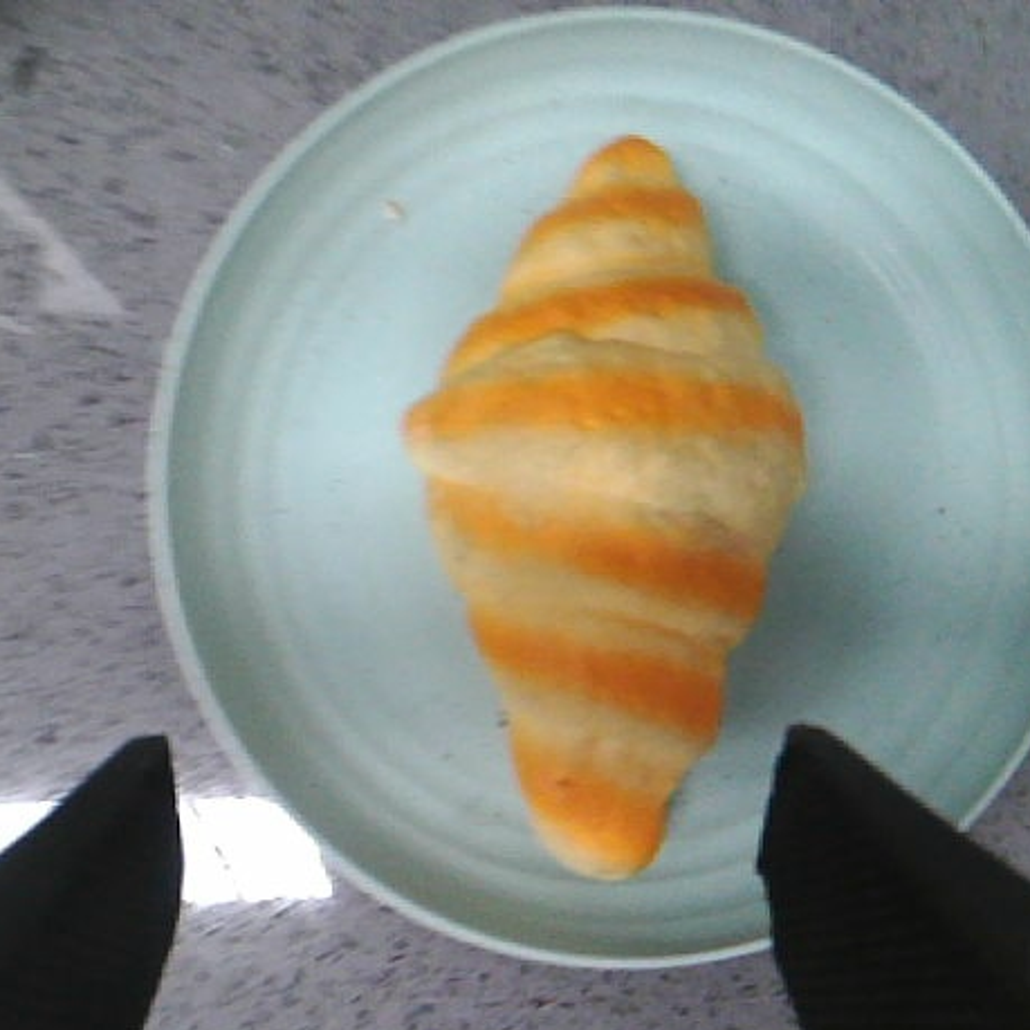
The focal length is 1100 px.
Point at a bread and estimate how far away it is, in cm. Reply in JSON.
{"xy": [607, 438], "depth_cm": 20.6}
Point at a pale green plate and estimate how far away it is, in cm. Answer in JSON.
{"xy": [936, 566], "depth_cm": 25.7}
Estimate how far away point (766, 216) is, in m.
0.262
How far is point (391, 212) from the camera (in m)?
0.255
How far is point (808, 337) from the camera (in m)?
0.261
